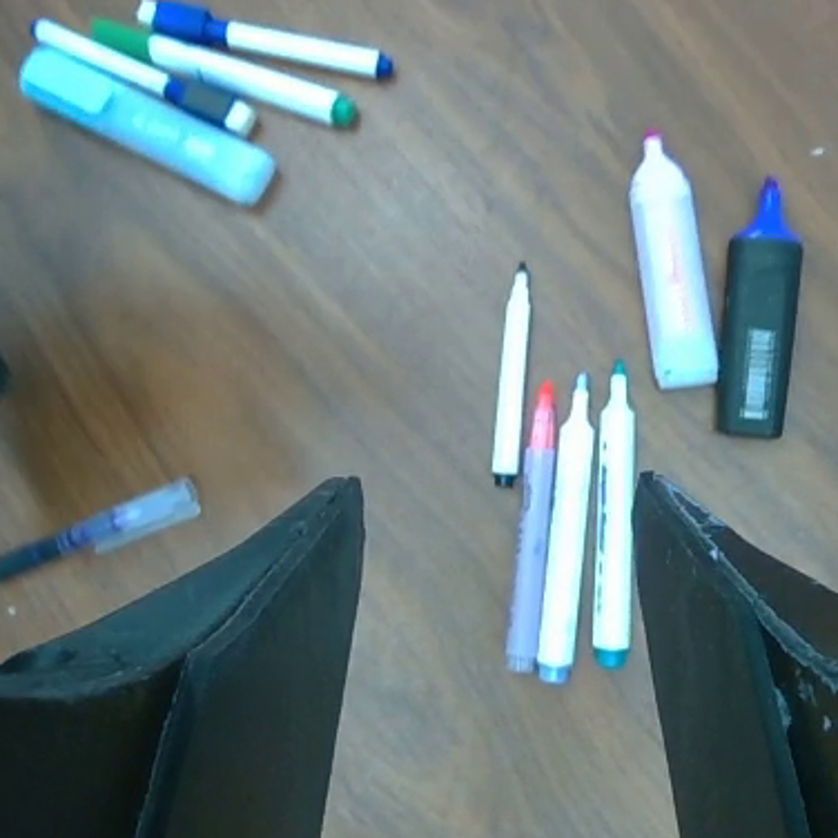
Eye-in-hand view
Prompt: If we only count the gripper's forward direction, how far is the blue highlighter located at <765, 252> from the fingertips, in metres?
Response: 0.164 metres in the pointing direction.

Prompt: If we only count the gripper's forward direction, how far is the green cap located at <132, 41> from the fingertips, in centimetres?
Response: Roughly 26.7 centimetres.

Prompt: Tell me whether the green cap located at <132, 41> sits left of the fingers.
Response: Yes.

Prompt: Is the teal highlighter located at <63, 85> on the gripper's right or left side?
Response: Hmm, left.

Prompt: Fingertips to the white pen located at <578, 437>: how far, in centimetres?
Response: approx 18.0 centimetres

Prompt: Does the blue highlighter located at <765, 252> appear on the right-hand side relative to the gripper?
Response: Yes.

